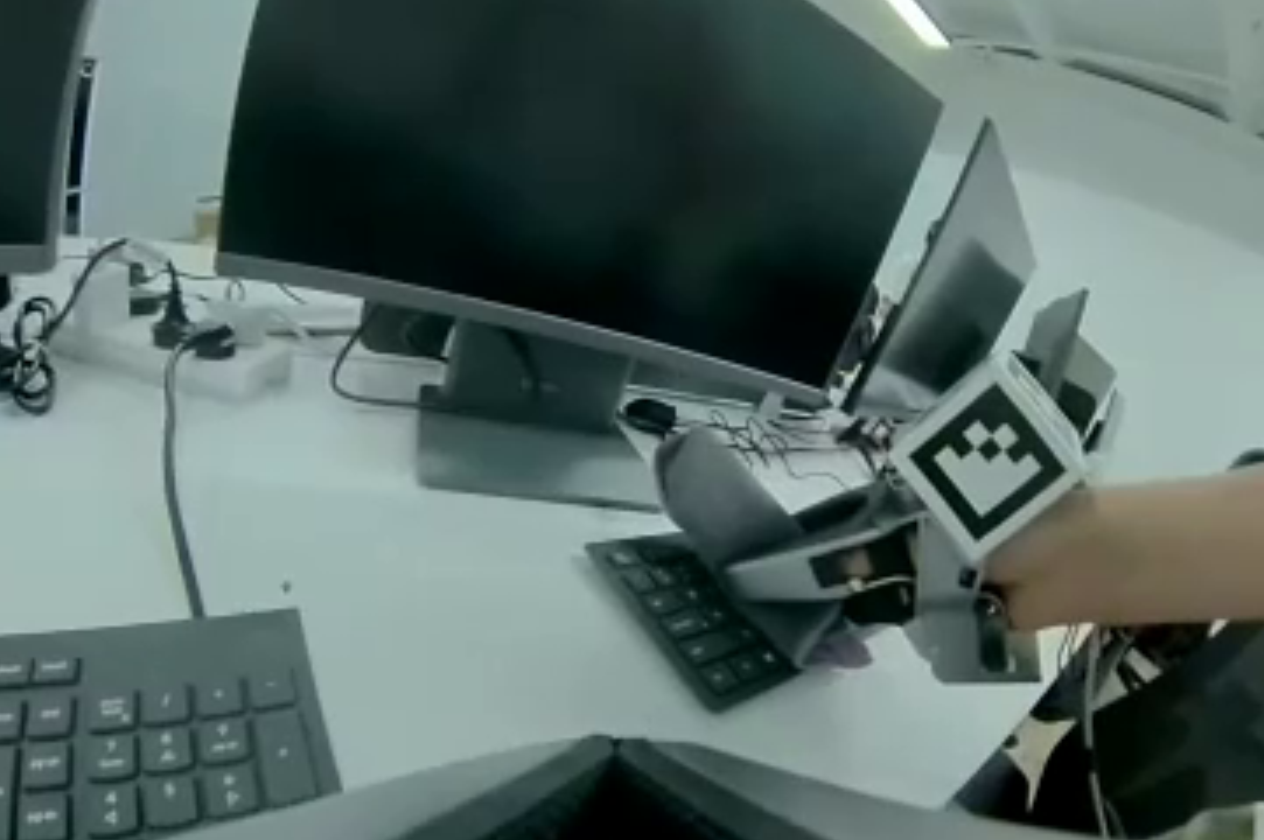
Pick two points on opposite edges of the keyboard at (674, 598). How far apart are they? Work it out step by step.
Actual span ≈ 12.3 cm
Opposite edges: (624, 540), (756, 694)
Span in pixels = √((756 - 624)² + (694 - 540)²) = 203 px
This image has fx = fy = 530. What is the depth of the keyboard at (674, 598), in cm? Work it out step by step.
Distance from the camera = focal length × actual span / span in pixels = 530 × 12.3 / 203 = 32.1 cm
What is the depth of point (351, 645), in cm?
23.0
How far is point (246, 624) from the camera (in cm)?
19.0
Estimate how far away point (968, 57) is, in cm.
302.9
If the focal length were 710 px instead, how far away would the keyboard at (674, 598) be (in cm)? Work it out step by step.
Distance from the camera = focal length × actual span / span in pixels = 710 × 12.3 / 203 = 43.0 cm
